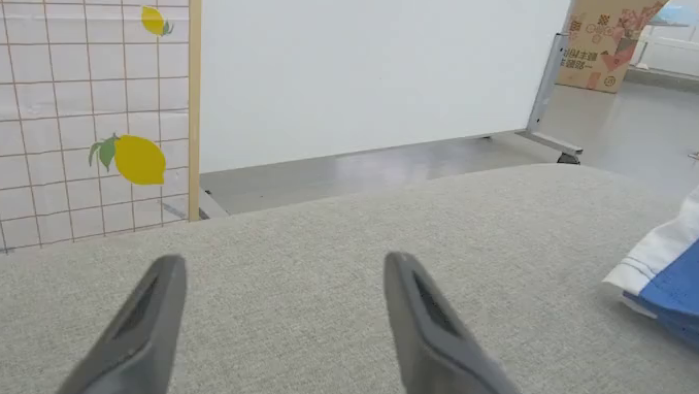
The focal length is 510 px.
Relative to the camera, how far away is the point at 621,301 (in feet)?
1.018

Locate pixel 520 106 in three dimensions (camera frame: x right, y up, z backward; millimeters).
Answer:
(486, 261, -1577)

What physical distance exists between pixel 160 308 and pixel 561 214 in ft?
1.292

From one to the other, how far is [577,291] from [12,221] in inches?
28.84

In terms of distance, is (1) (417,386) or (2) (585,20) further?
(2) (585,20)

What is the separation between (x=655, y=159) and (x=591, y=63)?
93.3cm

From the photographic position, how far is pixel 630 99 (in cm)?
259.9

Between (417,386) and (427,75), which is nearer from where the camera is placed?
(417,386)

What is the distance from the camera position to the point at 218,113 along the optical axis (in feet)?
3.278

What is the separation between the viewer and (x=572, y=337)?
10.62 inches

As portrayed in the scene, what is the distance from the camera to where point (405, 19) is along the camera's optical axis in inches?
46.57

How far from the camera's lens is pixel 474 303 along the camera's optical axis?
0.922 feet

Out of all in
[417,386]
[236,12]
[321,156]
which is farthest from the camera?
[321,156]

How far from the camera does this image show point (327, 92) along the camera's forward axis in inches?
44.89

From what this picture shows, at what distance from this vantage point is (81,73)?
663 millimetres

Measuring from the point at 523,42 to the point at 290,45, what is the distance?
72.7 centimetres

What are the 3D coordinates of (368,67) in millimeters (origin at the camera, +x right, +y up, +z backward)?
(38, 292, -1178)

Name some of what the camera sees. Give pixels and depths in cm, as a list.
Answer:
- white board (391,14): 115.3 cm
- cardboard box (613,14): 252.9 cm
